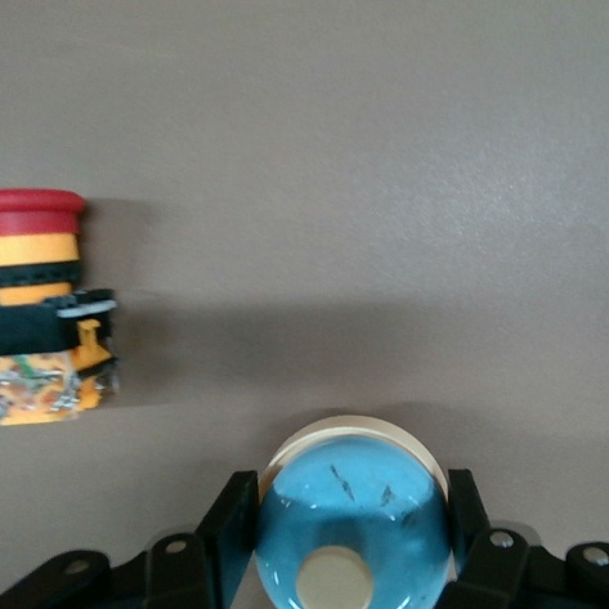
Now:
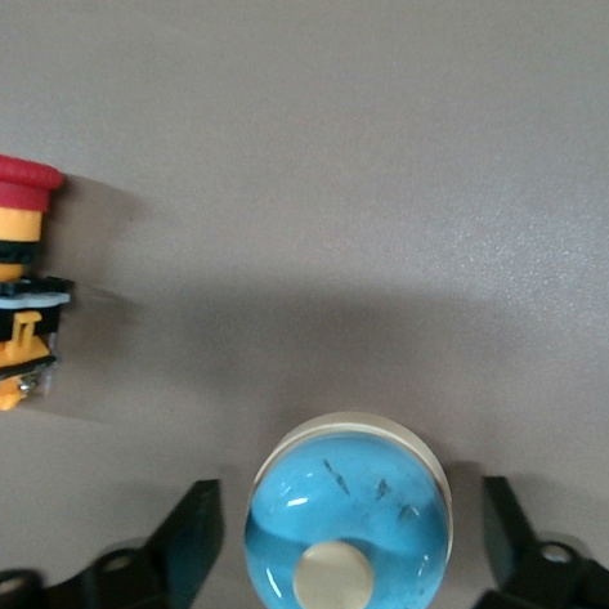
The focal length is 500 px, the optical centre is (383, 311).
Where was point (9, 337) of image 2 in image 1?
[79, 343]
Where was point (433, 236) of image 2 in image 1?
[412, 171]
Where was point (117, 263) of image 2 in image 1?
[148, 263]
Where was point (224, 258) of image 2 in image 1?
[240, 235]
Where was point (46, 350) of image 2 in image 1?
[108, 353]
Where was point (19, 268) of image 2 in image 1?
[69, 284]
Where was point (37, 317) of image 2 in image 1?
[95, 323]
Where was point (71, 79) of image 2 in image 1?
[65, 113]
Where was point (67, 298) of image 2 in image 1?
[114, 303]
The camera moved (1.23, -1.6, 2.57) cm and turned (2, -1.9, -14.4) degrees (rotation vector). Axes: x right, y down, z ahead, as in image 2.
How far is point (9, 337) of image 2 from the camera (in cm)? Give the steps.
Match in image 1: (79, 343)
Lens distortion: small
Without the rotation = (79, 343) rotated by (-2, 1.9, 14.4) degrees = (100, 286)
Shift in x = 100 − 9 = 91 px
Pixels from centre = 100 − 383 = -283 px
Depth = (focal length × move right − pixels from centre × move ahead) / shift = (500 × 1.23 − (-283) × 2.57) / 91 = (615 − (-727.31)) / 91 = 1342.31 / 91 = 14.8 cm
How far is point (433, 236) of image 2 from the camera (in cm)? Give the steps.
Match in image 1: (412, 171)
Lens distortion: small
Without the rotation = (412, 171) rotated by (-2, 1.9, 14.4) degrees = (460, 203)
Shift in y = 203 − 236 = -33 px
Pixels from centre = 203 − 311 = -108 px
Depth = (focal length × move down − pixels from centre × move ahead) / shift = (500 × (-1.6) − (-108) × 2.57) / (-33) = (-800 − (-277.56)) / (-33) = -522.44 / (-33) = 15.8 cm
